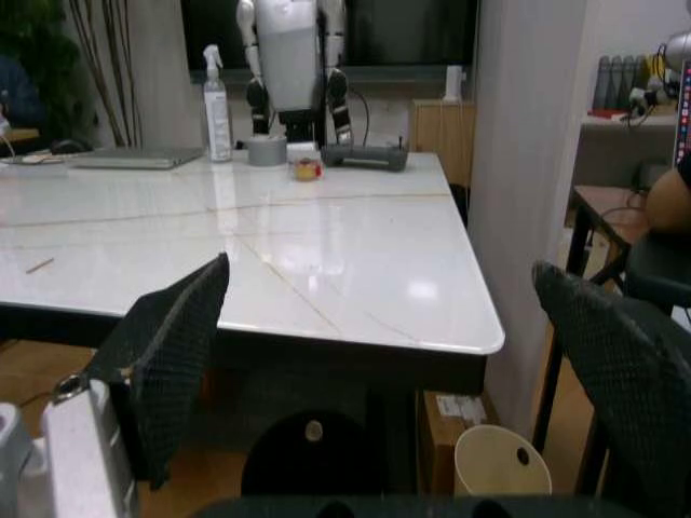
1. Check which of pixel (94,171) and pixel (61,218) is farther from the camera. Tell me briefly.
Probably pixel (94,171).
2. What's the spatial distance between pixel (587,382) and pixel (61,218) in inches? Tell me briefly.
Approximately 28.5 inches.
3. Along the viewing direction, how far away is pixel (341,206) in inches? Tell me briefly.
Depth: 23.6 inches.
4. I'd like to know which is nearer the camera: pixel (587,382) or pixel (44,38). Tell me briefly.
Pixel (587,382).
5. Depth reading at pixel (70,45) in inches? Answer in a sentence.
The camera is 99.9 inches from pixel (70,45).
